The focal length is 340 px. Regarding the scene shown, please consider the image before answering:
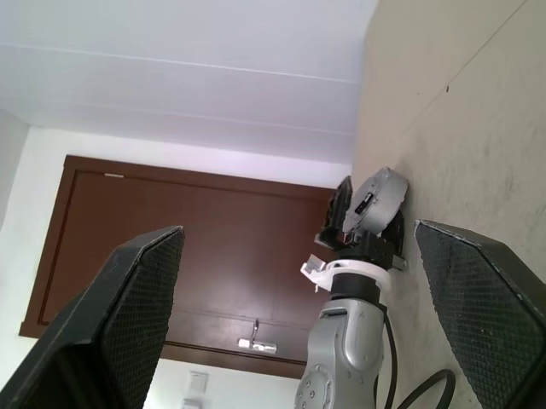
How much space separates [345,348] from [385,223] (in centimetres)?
14.1

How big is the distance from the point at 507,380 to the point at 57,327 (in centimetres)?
8.5

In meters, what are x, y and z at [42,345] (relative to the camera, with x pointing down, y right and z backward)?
(0.024, -0.038, -0.056)

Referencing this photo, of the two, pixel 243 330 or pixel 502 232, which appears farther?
pixel 243 330

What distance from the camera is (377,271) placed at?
0.34 m

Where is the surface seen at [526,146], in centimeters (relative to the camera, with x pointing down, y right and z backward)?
(-3.8, 17.0, -21.9)

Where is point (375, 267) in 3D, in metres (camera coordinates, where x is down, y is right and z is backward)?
(0.063, 0.107, -0.338)

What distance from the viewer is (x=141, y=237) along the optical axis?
3.34 inches

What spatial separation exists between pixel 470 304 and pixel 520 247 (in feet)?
0.56

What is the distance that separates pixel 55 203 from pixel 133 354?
1580mm

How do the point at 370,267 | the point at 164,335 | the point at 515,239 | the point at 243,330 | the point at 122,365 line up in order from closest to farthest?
the point at 122,365, the point at 164,335, the point at 515,239, the point at 370,267, the point at 243,330

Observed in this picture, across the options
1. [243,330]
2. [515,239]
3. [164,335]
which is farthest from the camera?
[243,330]

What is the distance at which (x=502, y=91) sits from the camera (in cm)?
25.4

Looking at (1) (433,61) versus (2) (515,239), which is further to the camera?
(1) (433,61)

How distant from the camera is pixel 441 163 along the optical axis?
0.33 m

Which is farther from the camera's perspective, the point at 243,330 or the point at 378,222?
the point at 243,330

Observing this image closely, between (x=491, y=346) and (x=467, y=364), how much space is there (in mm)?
12

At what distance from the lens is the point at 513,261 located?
70 millimetres

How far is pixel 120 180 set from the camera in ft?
4.63

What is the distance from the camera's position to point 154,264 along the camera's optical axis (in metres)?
0.08

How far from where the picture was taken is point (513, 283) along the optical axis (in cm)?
6.4

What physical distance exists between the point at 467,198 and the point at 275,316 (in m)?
1.13

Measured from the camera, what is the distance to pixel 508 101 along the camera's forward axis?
245 millimetres
